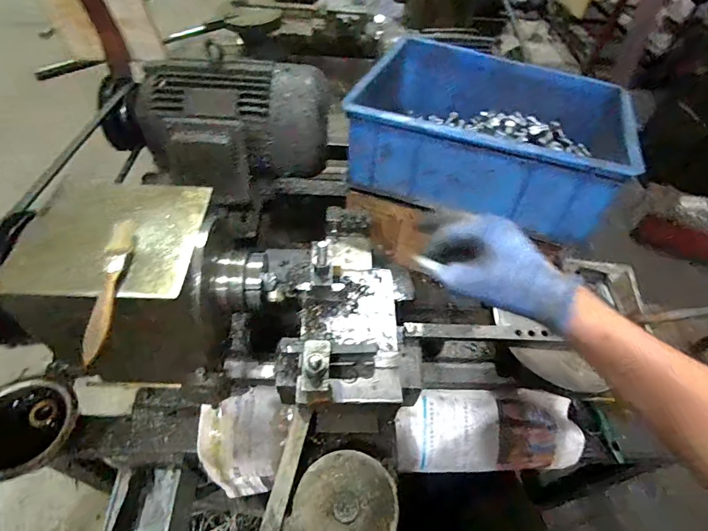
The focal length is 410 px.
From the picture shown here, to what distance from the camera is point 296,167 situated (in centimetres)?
73.2

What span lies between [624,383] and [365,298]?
279 mm

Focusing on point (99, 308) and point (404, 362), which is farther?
point (404, 362)

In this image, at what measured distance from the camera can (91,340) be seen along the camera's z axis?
0.337 metres

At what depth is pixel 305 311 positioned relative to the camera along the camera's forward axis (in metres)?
0.486

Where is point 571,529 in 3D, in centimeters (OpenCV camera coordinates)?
(63.0, 76.5, 117.6)

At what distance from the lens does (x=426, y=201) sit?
63.7 cm

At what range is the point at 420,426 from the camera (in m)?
0.578

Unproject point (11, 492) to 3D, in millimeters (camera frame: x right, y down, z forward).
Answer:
(-960, 636, 1138)

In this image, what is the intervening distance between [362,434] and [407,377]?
0.298ft

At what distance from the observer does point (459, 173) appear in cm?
58.5

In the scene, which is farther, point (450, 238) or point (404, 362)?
point (404, 362)

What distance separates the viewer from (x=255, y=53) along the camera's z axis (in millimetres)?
1306

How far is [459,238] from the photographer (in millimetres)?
339

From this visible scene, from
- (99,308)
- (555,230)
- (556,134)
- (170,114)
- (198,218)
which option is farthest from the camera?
(556,134)

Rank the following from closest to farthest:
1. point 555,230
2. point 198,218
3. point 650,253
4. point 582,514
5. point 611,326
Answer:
point 611,326
point 198,218
point 555,230
point 582,514
point 650,253

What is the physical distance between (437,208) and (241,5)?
97.7cm

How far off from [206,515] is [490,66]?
4.137 feet

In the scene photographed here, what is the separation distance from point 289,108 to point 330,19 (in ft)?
2.033

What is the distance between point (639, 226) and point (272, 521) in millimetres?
2405

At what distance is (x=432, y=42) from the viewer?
2.456 ft

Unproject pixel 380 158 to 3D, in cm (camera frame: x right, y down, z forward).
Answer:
(4.1, -16.5, 62.4)

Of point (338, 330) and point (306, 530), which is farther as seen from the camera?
point (338, 330)
